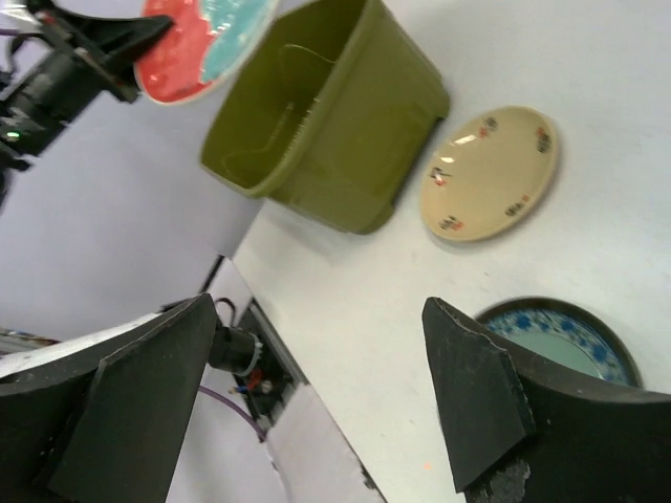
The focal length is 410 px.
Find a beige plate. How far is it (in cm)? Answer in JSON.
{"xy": [488, 175], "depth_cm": 42.2}
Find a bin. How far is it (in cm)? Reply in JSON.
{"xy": [327, 117], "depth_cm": 41.0}
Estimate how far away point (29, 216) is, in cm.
70.6
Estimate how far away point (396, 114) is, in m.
0.46
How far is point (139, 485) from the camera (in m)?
0.09
